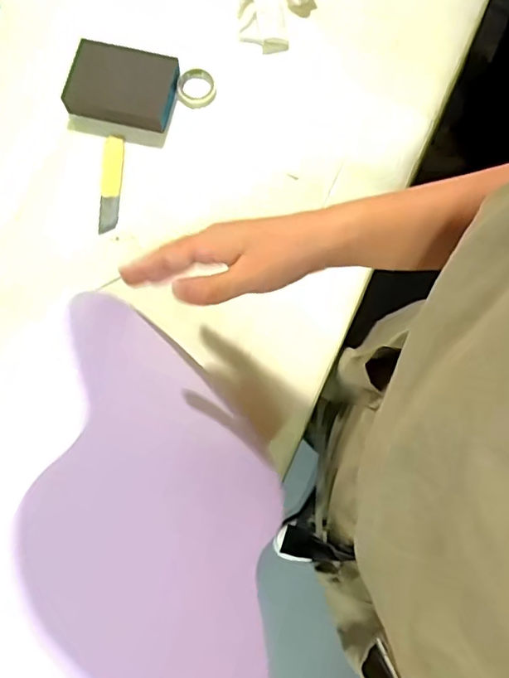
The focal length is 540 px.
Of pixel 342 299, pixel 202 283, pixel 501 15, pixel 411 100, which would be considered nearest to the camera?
pixel 202 283

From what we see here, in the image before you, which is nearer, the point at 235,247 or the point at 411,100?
the point at 235,247

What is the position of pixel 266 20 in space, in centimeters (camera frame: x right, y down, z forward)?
(1.2, -32.4, 55.2)

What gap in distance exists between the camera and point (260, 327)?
0.501 metres

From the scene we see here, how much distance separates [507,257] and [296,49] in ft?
1.397

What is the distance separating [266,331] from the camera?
500 millimetres

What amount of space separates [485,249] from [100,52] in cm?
44.7

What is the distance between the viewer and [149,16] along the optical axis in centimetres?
57.4

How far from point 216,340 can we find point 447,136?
1038 millimetres

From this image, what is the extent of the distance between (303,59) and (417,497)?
1.605 ft

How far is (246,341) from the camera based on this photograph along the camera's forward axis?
497mm

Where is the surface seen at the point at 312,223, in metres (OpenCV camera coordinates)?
(0.037, -0.074, 0.348)

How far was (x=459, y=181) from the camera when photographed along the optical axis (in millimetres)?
357

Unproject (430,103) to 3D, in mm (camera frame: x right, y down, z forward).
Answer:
(181, -242, 557)

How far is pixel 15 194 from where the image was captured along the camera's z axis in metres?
0.534

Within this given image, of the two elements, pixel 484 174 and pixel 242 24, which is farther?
pixel 242 24

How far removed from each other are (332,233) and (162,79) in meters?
0.298

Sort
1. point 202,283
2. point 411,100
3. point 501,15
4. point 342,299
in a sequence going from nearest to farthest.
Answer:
1. point 202,283
2. point 342,299
3. point 411,100
4. point 501,15

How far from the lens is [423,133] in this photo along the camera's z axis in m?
0.548

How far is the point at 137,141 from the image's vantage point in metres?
0.534

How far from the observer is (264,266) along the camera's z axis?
34.5 centimetres

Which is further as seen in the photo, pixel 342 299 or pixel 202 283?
pixel 342 299

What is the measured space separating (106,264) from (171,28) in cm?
27.0
